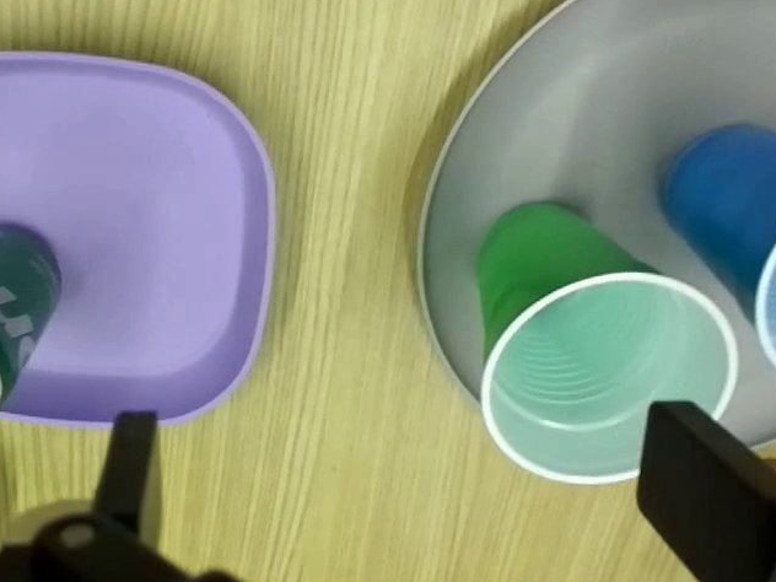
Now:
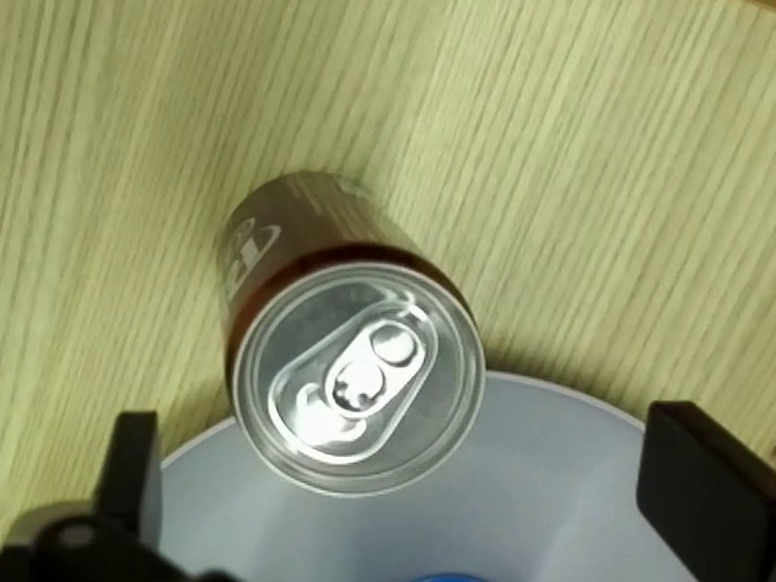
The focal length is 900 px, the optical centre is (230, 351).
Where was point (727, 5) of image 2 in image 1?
out of view
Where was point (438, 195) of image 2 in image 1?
out of view
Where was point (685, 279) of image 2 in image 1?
out of view
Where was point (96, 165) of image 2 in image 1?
out of view
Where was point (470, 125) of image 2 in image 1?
out of view
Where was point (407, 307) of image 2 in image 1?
out of view
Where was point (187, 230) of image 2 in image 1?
out of view
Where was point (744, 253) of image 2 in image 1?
out of view
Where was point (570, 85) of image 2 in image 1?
out of view
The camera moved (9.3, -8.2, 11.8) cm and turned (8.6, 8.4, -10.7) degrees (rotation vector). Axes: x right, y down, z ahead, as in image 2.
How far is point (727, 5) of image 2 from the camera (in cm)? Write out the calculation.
Same point in image 1: out of view, so can't triangulate
Estimated depth: about 26.2 cm
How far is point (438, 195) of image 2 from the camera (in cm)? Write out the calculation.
Same point in image 1: out of view, so can't triangulate
Estimated depth: about 28.0 cm
